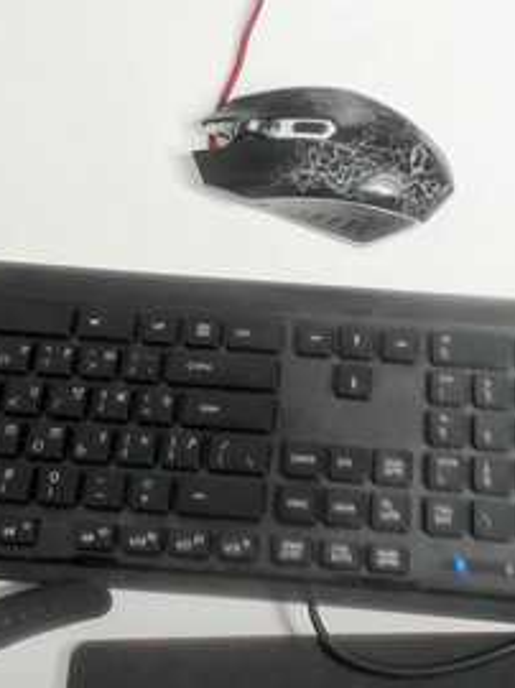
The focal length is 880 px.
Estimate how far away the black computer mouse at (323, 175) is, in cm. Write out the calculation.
Edge pixels: (207, 115), (446, 199)
Physical size: about 13.2 cm
Apparent size = sqrt((446 - 207)^2 + (199 - 115)^2) = 253 px
Depth = focal length * physical size / apparent size = 880 * 13.2 / 253 = 45.9 cm
